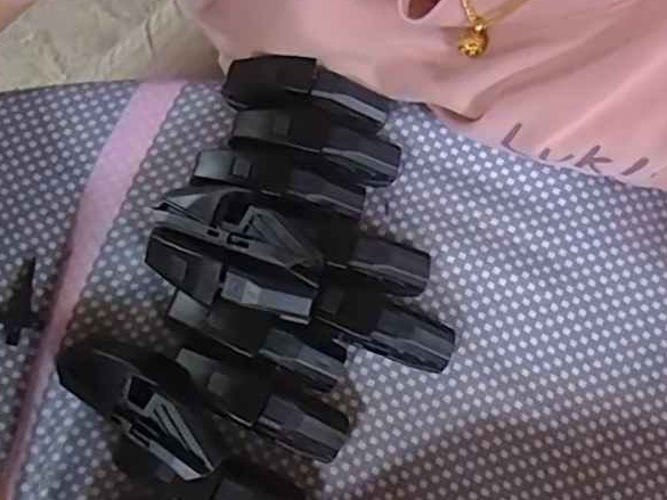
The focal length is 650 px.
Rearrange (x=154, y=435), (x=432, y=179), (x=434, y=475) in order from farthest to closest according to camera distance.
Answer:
(x=432, y=179), (x=434, y=475), (x=154, y=435)

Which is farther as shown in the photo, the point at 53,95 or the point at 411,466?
the point at 53,95

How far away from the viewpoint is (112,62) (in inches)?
18.06

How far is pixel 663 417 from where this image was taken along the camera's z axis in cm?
26.6

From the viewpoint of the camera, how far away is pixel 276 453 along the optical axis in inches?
10.30

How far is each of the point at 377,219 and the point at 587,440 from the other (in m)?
0.123

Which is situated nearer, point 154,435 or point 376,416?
point 154,435

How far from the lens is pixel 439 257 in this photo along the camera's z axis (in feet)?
0.915

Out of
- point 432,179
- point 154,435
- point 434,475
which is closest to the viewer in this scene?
point 154,435

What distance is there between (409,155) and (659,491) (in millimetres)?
169

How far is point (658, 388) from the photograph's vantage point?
0.880 ft

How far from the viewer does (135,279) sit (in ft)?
0.901

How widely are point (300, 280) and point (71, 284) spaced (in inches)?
3.75

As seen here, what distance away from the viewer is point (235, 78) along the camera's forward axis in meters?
0.283

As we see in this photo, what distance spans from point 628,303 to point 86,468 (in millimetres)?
229

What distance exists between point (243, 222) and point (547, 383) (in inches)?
5.47

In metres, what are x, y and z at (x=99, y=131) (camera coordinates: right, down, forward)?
(-0.104, -0.053, 0.289)

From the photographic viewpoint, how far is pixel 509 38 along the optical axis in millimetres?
243

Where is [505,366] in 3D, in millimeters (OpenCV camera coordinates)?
(70, 47, 268)

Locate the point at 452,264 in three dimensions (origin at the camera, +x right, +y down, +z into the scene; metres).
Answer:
(0.051, 0.006, 0.278)

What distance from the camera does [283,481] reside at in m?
0.259

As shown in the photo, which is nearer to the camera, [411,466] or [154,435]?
[154,435]

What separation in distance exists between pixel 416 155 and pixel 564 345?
0.102 m
